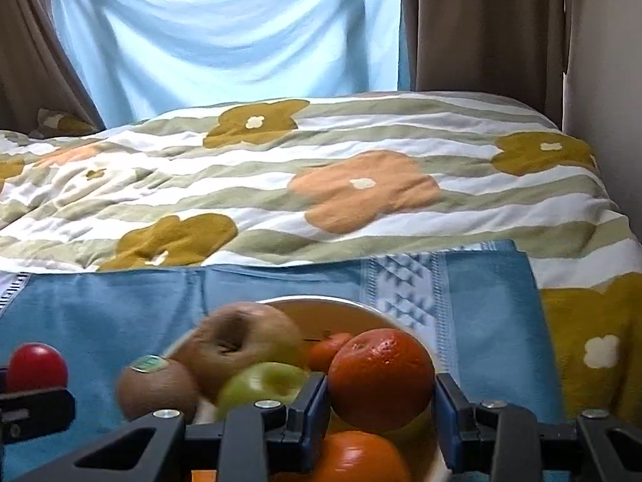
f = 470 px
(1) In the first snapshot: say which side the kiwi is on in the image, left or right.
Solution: left
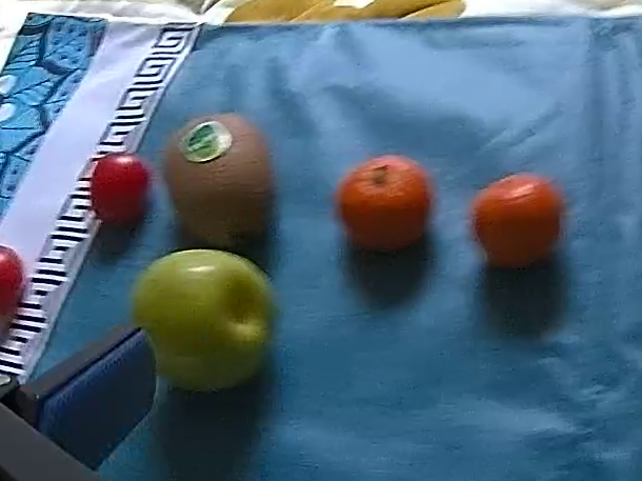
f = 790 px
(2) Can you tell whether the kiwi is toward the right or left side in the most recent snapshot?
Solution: left
